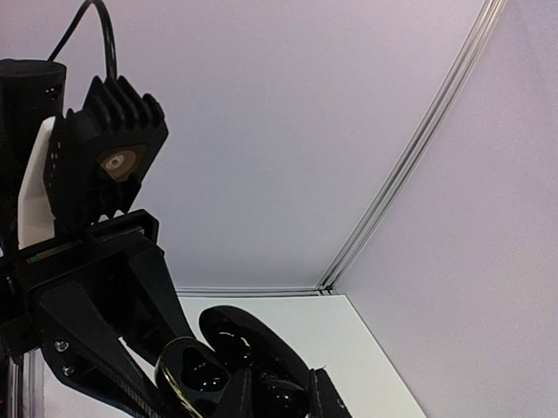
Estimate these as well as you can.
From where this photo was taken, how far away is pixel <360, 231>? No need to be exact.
0.80 metres
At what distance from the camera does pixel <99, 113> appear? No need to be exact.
0.08 metres
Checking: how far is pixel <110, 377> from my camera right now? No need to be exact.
0.10 metres
